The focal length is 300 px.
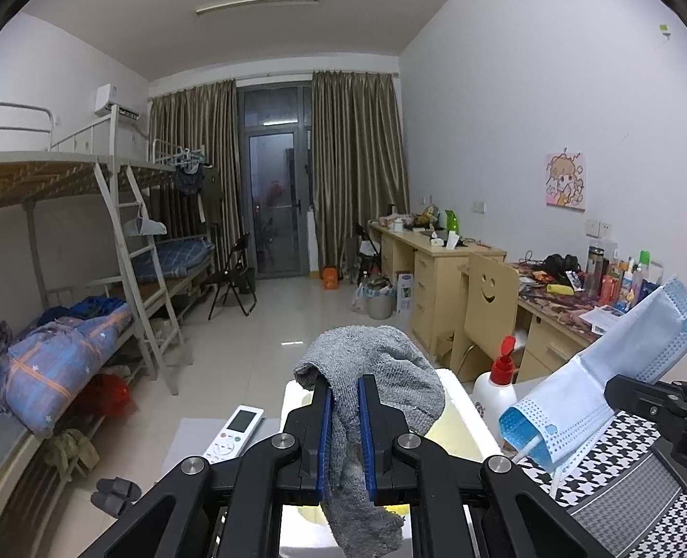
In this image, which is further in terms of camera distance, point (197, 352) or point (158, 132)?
point (158, 132)

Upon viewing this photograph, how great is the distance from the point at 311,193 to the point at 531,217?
2743 millimetres

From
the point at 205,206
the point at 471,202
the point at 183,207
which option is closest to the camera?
the point at 471,202

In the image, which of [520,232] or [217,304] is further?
[217,304]

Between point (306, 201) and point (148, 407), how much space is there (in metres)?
2.999

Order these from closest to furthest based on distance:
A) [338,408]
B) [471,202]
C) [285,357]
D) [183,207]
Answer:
[338,408] < [285,357] < [471,202] < [183,207]

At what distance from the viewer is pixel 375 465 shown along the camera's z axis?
6.7 cm

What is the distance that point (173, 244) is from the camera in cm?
308.1

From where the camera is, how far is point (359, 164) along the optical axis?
3.508 metres

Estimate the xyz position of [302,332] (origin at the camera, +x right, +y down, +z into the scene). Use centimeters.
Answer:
(-33.4, 43.5, 238.8)

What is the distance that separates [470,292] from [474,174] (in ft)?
4.288

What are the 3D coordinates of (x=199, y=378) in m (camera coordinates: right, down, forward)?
(-0.975, 0.651, 1.737)

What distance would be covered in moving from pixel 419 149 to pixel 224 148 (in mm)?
2335

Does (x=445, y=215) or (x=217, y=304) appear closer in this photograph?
(x=445, y=215)

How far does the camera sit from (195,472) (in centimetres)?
5.7

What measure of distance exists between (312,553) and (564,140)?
5.911ft

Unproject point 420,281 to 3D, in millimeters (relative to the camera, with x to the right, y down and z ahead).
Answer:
(540, 12, 2044)

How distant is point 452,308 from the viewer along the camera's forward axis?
5.982ft

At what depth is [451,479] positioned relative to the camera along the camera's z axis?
0.056 meters

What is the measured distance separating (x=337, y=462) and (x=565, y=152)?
1739mm

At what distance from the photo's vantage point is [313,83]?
3144 mm

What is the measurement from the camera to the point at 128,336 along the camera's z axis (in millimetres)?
1421

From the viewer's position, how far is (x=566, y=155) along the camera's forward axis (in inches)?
44.55
